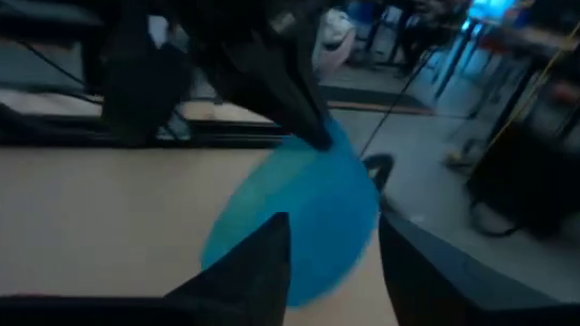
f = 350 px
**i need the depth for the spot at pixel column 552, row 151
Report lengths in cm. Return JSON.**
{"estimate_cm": 194.8}

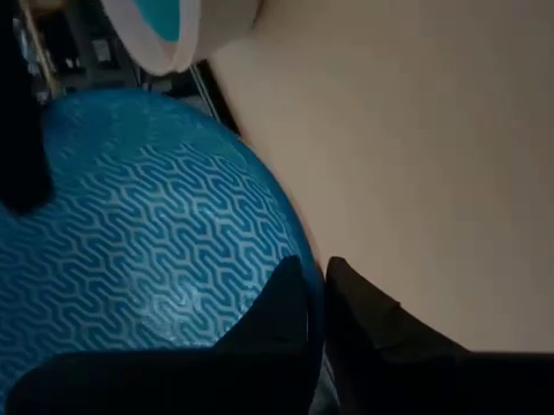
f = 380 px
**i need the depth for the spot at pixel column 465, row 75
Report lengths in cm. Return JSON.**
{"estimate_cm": 16.8}

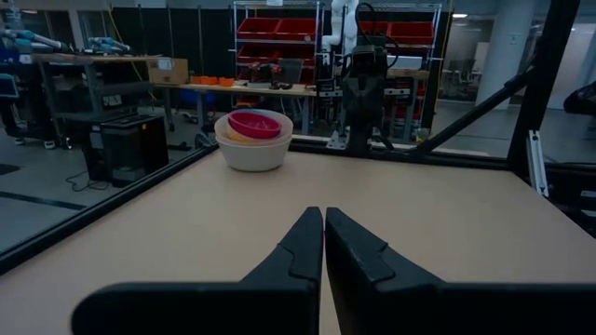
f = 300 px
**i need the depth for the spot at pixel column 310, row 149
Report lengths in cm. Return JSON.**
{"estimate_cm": 79.3}

